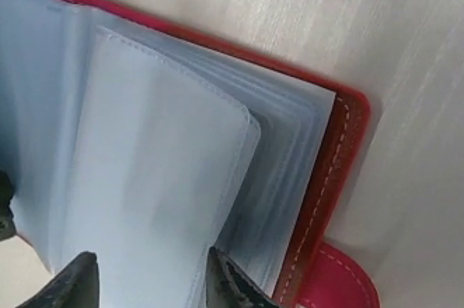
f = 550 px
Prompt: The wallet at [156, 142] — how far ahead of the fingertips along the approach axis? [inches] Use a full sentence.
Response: Moving straight along its axis, the tool tip reaches the level of the wallet at [156, 142] after 1.2 inches.

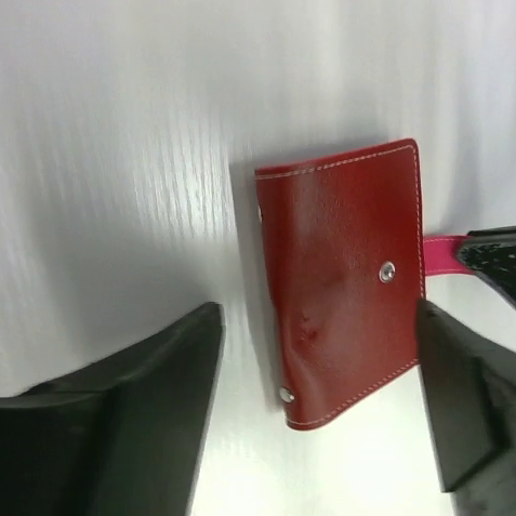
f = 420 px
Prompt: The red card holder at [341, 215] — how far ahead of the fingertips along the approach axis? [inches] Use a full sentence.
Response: Moving straight along its axis, the tool tip reaches the level of the red card holder at [341, 215] after 1.2 inches.

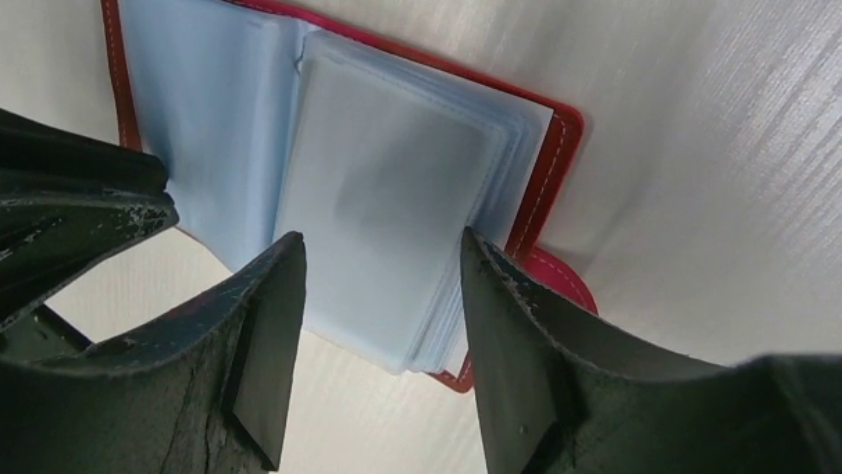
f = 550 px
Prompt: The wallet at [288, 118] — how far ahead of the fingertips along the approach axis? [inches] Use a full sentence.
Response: Moving straight along its axis, the tool tip reaches the level of the wallet at [288, 118] after 1.5 inches.

